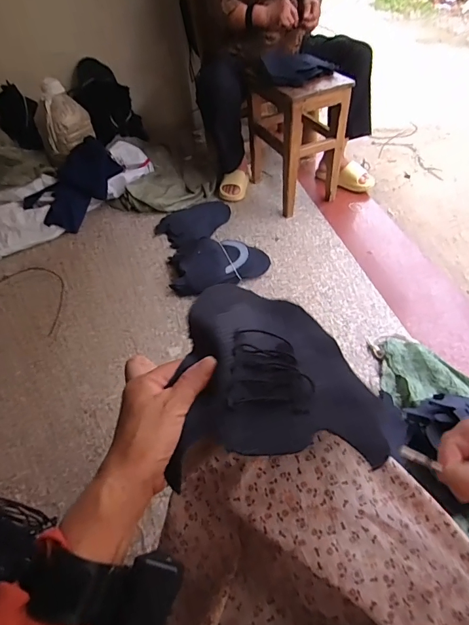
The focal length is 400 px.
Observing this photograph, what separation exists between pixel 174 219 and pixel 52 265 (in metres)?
0.460

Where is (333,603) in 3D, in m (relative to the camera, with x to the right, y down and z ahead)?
(0.078, 0.230, 0.313)

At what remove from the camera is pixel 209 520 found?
371 millimetres

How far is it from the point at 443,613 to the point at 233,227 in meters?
1.256

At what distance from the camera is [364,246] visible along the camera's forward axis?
140.0 cm

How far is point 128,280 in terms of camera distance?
4.250ft

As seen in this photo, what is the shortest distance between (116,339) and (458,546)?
950 mm

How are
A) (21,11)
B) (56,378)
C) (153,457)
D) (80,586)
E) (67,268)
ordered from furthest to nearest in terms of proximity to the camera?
(21,11), (67,268), (56,378), (153,457), (80,586)

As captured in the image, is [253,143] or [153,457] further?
[253,143]

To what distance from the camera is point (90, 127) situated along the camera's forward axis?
5.032 feet

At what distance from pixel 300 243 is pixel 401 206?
1.556 ft

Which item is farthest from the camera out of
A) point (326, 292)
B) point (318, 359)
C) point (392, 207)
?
point (392, 207)

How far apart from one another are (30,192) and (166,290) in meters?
0.743

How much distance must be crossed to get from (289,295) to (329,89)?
644 millimetres

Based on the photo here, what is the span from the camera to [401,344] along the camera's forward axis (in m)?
1.018

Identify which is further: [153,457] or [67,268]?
[67,268]

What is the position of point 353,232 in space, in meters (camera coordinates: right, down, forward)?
(0.437, -0.293, 1.456)

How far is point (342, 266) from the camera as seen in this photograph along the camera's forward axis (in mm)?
1268

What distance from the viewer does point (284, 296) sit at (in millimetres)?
1199

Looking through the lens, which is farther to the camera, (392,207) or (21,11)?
(21,11)

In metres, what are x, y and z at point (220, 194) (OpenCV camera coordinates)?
(-0.056, -0.465, 1.568)

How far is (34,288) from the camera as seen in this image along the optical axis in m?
1.276

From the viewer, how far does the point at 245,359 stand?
0.362m
